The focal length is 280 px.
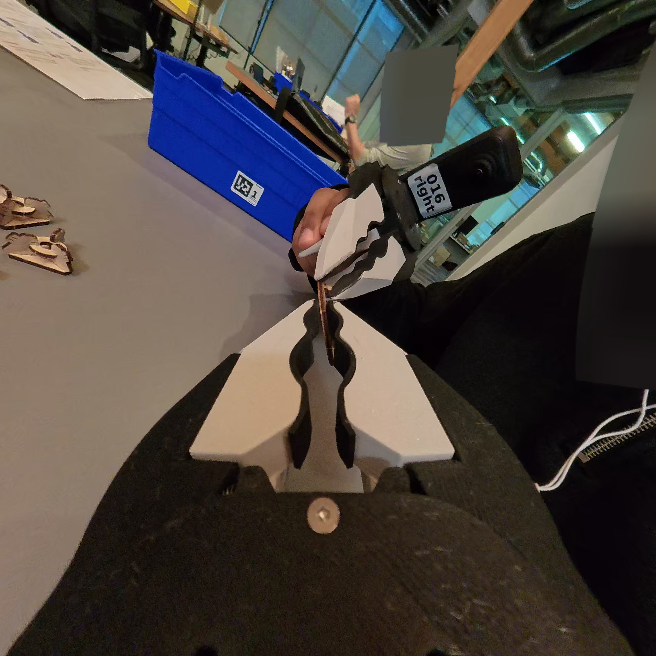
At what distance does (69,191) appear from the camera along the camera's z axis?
230 mm

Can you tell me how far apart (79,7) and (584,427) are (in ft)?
8.563

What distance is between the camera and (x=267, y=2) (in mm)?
4339

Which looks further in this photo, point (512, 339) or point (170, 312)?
point (512, 339)

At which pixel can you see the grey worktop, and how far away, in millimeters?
(106, 319), 176 millimeters

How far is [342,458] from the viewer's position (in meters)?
0.198

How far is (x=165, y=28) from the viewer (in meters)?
2.863

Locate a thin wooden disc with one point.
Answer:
(324, 330)

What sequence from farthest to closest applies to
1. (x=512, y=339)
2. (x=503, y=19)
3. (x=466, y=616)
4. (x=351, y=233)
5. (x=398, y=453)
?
(x=503, y=19) → (x=512, y=339) → (x=351, y=233) → (x=398, y=453) → (x=466, y=616)

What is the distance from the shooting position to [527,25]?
2.652m

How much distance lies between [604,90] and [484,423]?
3996mm

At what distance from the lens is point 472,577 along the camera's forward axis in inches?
1.69

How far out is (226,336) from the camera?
22.6cm

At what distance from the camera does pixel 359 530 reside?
0.158ft

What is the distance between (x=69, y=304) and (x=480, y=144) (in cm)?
29.0

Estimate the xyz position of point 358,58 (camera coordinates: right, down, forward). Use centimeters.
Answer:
(55.3, -486.8, 497.3)

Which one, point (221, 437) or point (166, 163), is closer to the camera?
point (221, 437)

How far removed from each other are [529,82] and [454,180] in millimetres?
4394

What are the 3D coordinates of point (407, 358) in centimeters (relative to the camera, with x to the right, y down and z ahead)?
(2.7, 1.0, 9.4)

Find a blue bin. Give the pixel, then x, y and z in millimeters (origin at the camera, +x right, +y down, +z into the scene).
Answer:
(227, 142), at (-130, -239, 355)
